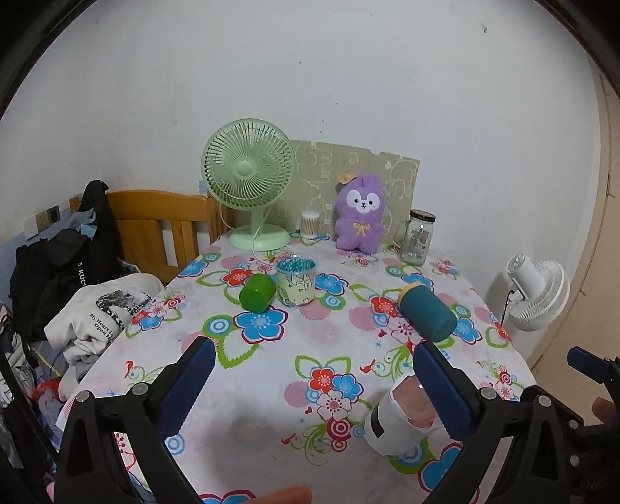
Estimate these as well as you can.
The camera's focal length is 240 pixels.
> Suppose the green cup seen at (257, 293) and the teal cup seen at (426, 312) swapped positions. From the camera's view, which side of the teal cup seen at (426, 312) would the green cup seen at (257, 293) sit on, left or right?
Right
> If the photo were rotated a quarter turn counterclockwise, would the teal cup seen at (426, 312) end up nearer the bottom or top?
Top
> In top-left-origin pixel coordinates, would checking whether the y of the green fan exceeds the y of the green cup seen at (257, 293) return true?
No
